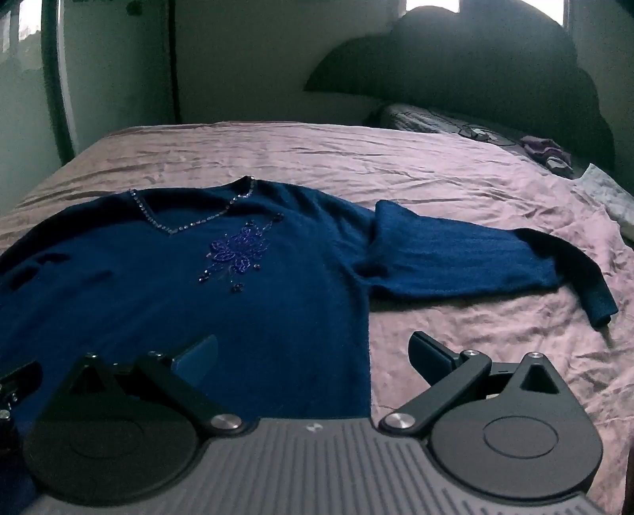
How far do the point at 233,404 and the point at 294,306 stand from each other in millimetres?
93

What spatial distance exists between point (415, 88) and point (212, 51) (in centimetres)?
107.9

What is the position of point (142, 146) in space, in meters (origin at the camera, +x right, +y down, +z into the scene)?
(-0.413, -0.289, 0.552)

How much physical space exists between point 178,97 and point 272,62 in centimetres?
54.8

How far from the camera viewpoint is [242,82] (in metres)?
1.28

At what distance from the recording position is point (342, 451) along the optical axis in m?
0.05

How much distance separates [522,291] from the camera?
265mm

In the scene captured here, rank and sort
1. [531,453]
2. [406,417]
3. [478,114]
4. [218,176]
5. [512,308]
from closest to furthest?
[531,453] → [406,417] → [512,308] → [218,176] → [478,114]

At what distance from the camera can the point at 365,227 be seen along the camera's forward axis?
0.32 m

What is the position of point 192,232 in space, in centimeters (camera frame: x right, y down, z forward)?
(-14.1, -4.4, 30.3)

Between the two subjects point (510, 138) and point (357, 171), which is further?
point (510, 138)

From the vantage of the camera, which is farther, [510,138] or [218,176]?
[510,138]

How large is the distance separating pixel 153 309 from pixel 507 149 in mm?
1213

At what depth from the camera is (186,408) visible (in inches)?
2.41

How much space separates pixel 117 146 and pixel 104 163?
0.405ft

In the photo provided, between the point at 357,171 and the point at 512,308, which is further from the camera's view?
the point at 357,171

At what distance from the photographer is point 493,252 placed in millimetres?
307

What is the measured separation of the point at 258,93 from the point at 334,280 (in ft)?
4.76

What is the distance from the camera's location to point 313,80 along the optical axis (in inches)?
50.97

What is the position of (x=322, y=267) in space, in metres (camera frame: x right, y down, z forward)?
(0.001, -0.005, 0.272)

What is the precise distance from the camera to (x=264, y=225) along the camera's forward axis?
31.7cm

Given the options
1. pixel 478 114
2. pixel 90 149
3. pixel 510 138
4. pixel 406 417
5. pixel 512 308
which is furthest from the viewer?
pixel 478 114

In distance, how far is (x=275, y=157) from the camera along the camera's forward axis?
49.3 cm
